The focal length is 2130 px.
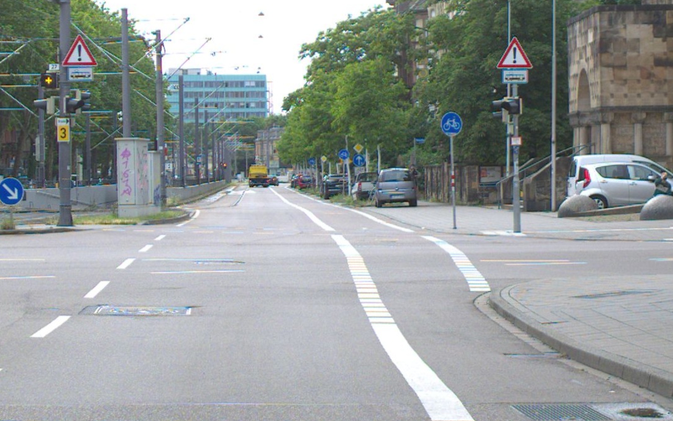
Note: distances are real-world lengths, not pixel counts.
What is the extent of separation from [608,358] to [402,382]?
2.40 meters

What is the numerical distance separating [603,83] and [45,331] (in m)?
59.3

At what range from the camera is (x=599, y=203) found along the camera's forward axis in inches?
2457

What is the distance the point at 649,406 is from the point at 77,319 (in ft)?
29.4

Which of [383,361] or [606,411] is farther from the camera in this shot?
[383,361]

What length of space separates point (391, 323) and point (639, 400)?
7.56 m

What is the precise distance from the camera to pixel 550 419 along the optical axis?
1286cm

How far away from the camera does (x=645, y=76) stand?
72157 millimetres

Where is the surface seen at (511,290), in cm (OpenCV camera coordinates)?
(213, 97, 2606)

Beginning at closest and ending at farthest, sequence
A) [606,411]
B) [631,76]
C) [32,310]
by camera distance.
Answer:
[606,411] < [32,310] < [631,76]

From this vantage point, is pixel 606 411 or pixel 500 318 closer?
pixel 606 411

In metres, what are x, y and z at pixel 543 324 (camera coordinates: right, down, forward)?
(2.01, 1.10, 20.80)

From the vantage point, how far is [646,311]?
21087 millimetres

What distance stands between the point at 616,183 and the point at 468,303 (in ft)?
133

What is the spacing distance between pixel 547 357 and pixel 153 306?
20.7 ft

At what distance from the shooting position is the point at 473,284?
27426mm

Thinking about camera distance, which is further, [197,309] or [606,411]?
[197,309]

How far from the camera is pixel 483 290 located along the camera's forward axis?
86.0 ft

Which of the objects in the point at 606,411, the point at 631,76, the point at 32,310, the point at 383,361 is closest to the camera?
the point at 606,411

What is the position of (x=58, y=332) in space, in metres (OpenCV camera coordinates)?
(-2.53, 1.10, 19.40)

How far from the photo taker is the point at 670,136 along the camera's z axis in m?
72.6

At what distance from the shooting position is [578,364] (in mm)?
17381

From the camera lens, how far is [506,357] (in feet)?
58.9
